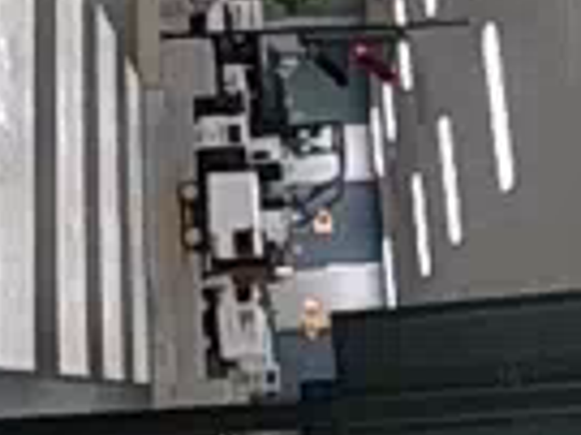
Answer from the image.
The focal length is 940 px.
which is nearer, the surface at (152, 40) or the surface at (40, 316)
The surface at (40, 316)

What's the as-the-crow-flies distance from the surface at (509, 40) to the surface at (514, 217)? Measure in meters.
1.29 m

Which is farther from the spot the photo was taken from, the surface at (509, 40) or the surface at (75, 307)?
The surface at (509, 40)

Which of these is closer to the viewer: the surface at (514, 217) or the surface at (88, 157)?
The surface at (88, 157)

